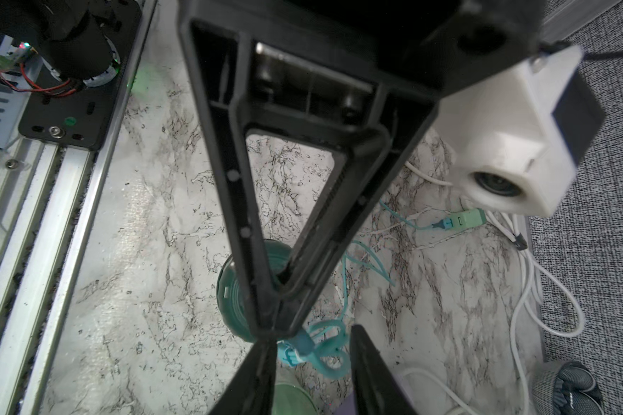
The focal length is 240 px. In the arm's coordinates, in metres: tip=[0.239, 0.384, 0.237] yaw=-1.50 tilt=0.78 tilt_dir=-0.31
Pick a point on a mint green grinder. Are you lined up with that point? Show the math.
Mint green grinder: pixel (295, 405)
Where the gripper would land if lowered vertically: (253, 293)
Offset right in the image ~ 0.031 m
Offset up in the image ~ -0.080 m
Image right, in the arm's axes = (cos(yaw), sin(yaw)) = (cos(-1.50), sin(-1.50)) = (0.071, -0.997)
Image up, in the arm's axes = (-sin(yaw), cos(yaw)) = (0.997, 0.071)
Move = offset right * image right + offset up * image up = 0.031 * (0.071, -0.997) + (-0.080) * (0.997, 0.071) = (-0.078, -0.037) m
New position = tip + move = (0.239, 0.384) + (-0.078, -0.037) = (0.161, 0.347) m
Length of the move = sqrt((-0.078)**2 + (-0.037)**2) = 0.086 m
Lined up (within 0.02 m)? 0.086 >= 0.02, so no
